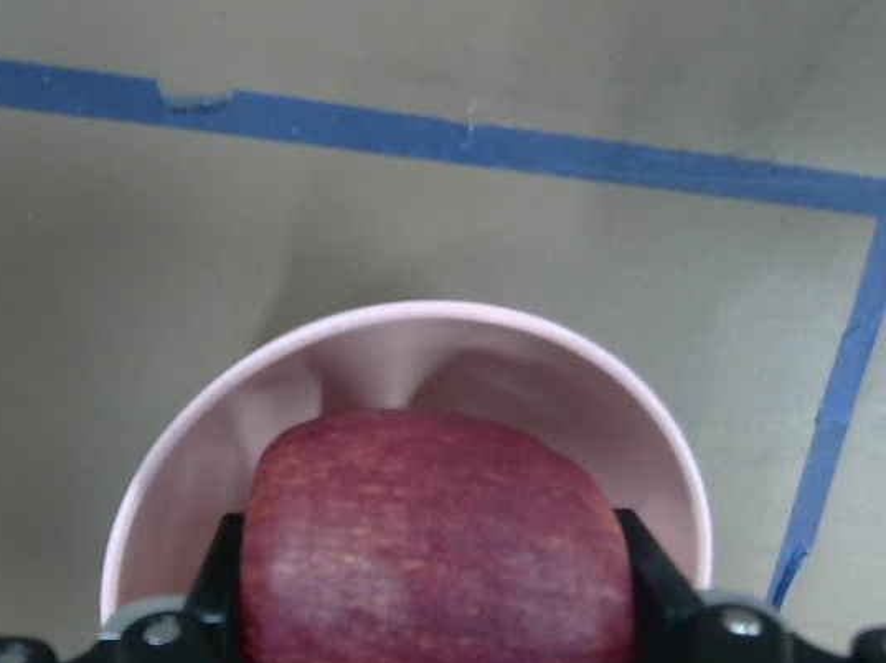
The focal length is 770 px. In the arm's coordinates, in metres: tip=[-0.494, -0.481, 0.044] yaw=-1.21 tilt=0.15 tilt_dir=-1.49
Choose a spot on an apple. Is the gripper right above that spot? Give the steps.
Apple: pixel (436, 589)
Where the gripper would land: (427, 552)
Offset right in the image: about -0.005 m
Offset up in the image: about 0.012 m, ignoring height (the point only appears below the landing spot because of the viewpoint)
Image right, in the arm's axes = (cos(yaw), sin(yaw)) = (cos(-1.21), sin(-1.21)) = (0.353, -0.936)
Image up, in the arm's axes = (-sin(yaw), cos(yaw)) = (0.936, 0.353)
Move = offset right * image right + offset up * image up = -0.005 * (0.353, -0.936) + 0.012 * (0.936, 0.353) = (0.009, 0.009) m
Goal = tip + move = (-0.494, -0.481) + (0.009, 0.009) = (-0.485, -0.472) m
Distance to move = sqrt(0.009^2 + 0.009^2) = 0.013 m
Lined up (within 0.02 m)? 0.013 < 0.02, so yes
